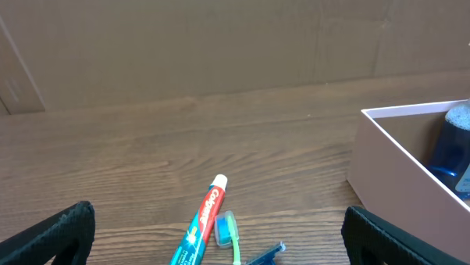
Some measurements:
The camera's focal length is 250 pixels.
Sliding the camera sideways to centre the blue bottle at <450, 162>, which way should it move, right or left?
right
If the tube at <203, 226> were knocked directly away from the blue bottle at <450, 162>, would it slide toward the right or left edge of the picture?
left
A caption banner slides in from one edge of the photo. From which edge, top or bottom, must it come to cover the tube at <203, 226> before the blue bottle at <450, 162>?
bottom
